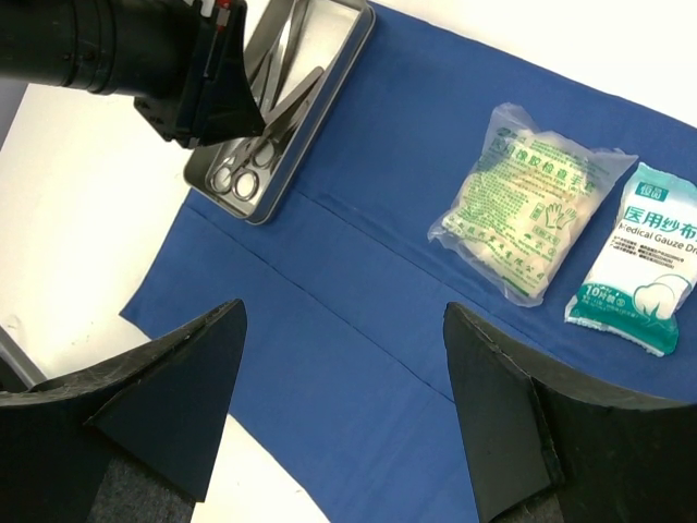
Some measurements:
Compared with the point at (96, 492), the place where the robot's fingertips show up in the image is higher.
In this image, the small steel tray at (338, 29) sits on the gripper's left.
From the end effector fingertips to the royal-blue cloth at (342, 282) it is 190 mm.
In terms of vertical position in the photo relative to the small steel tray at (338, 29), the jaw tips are further down.
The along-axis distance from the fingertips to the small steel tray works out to 300 mm.
